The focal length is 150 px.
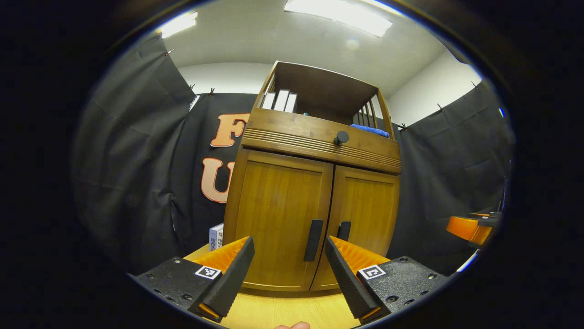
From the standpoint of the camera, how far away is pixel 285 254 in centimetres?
33.2

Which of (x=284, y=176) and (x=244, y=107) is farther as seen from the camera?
(x=244, y=107)

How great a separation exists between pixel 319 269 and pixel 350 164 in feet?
1.249

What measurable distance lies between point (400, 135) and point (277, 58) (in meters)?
2.267

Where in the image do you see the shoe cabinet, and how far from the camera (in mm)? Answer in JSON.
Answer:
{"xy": [315, 183], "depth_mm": 390}

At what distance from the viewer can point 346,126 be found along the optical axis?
43.9 cm

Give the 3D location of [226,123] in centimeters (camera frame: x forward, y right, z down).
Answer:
(94.4, -46.6, -35.4)

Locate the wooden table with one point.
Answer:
[283, 310]

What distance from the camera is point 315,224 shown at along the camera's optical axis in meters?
0.330

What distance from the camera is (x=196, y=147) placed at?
880 millimetres

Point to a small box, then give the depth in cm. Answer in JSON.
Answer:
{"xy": [216, 236], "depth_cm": 48.1}

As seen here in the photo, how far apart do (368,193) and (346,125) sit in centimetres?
25.8

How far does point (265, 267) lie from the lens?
1.040 feet

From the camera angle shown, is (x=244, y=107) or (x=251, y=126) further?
(x=244, y=107)

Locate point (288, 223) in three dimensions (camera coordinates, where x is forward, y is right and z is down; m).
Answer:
(0.355, -0.007, 0.169)

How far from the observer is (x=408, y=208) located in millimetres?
826

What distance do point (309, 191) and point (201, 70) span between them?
280.5 centimetres

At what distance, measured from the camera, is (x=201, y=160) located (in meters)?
0.870

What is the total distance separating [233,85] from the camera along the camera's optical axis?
154.4 cm

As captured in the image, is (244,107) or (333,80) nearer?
(333,80)
